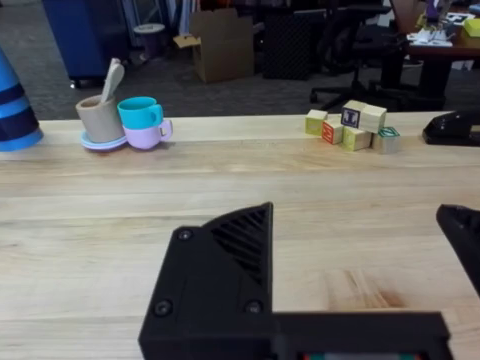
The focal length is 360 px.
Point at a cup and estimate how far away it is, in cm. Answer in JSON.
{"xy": [98, 114], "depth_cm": 53.7}
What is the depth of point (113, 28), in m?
3.290
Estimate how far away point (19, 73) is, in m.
3.478
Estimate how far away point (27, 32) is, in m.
4.648
